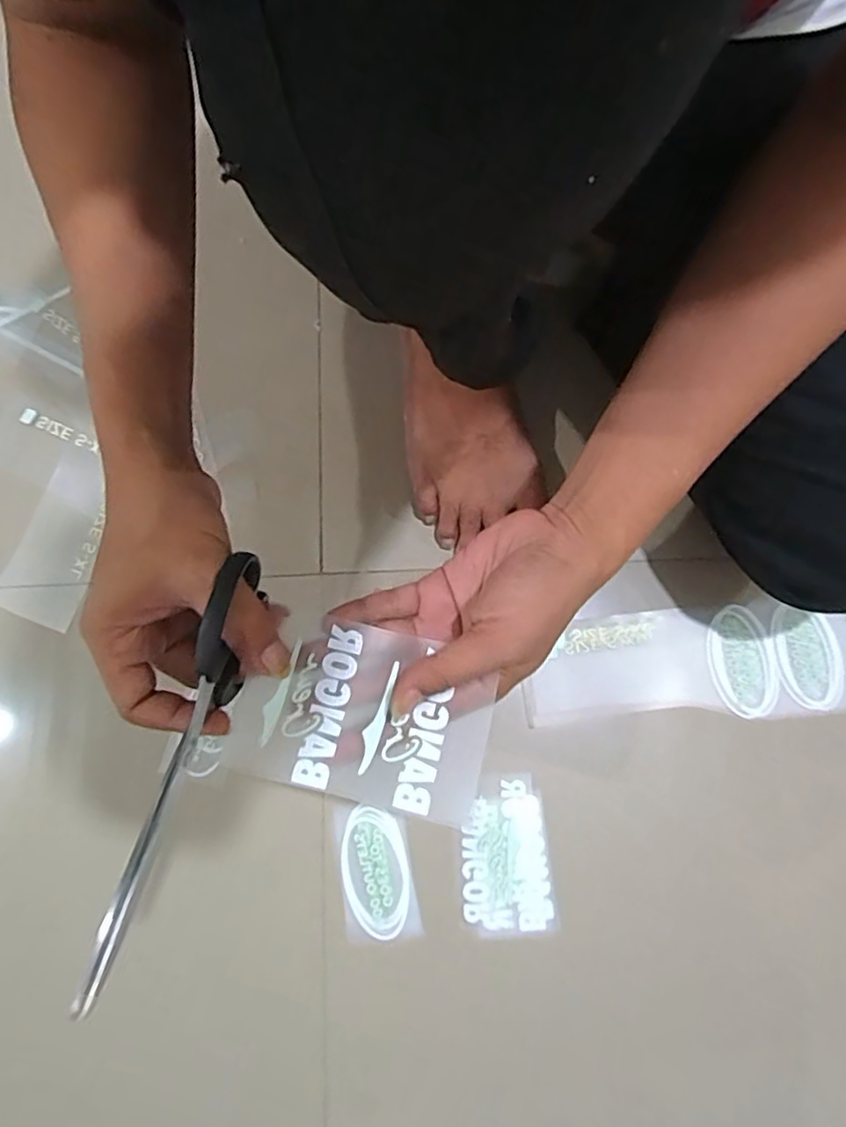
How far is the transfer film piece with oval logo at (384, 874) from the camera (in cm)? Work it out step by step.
Edges: (364, 806), (387, 942)
Actual span across the line of sight ~ 10.2 cm
Span in pixels = sqrt((387 - 364)**2 + (942 - 806)**2) = 138 px
Focal length ~ 630 px
Distance = focal length * actual span / span in pixels = 630 * 10.2 / 138 = 46.6 cm
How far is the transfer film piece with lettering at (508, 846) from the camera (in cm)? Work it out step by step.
Edges: (499, 776), (511, 936)
Actual span across the line of sight ~ 11.9 cm
Span in pixels = sqrt((511 - 499)**2 + (936 - 776)**2) = 160 px
Distance = focal length * actual span / span in pixels = 630 * 11.9 / 160 = 46.9 cm
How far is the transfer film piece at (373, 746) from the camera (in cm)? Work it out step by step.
Edges: (245, 684), (485, 744)
Actual span across the line of sight ~ 13.4 cm
Span in pixels = sqrt((485 - 245)**2 + (744 - 684)**2) = 247 px
Distance = focal length * actual span / span in pixels = 630 * 13.4 / 247 = 34.2 cm
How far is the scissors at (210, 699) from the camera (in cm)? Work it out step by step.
Edges: (243, 551), (86, 1015)
Actual span across the line of sight ~ 23.6 cm
Span in pixels = sqrt((243 - 86)**2 + (1015 - 551)**2) = 490 px
Distance = focal length * actual span / span in pixels = 630 * 23.6 / 490 = 30.3 cm
